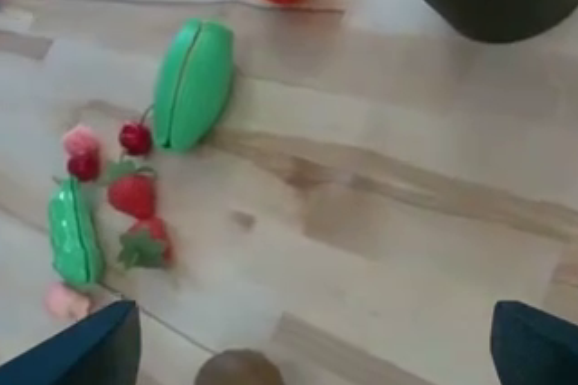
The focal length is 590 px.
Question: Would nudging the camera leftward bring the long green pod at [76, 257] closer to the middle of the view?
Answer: Yes

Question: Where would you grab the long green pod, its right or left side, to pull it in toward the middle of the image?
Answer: Right

